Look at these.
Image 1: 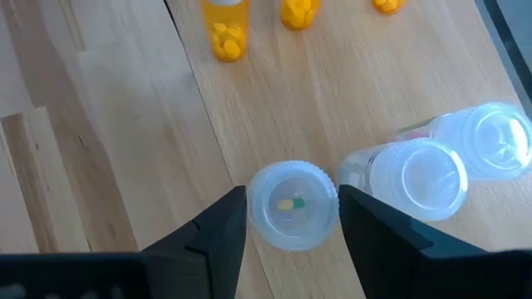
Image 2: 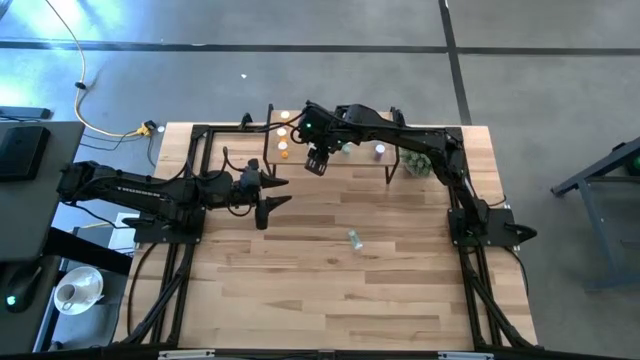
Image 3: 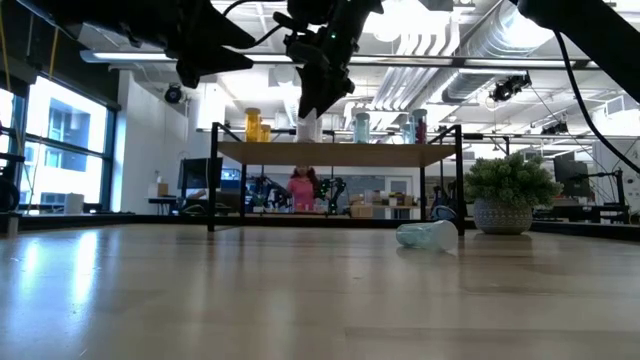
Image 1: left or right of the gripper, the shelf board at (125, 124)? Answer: left
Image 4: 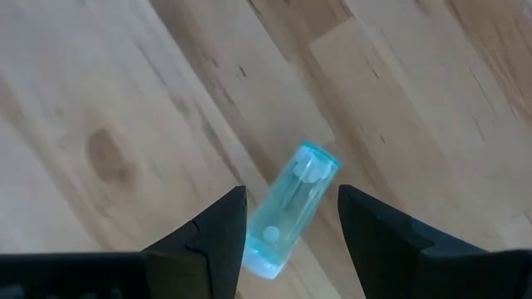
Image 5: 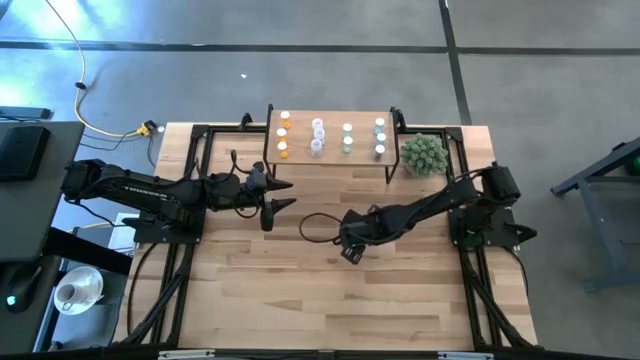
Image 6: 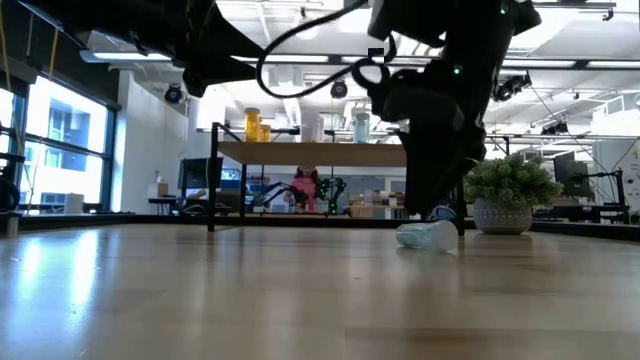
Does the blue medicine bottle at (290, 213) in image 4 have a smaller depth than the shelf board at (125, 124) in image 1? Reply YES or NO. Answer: YES
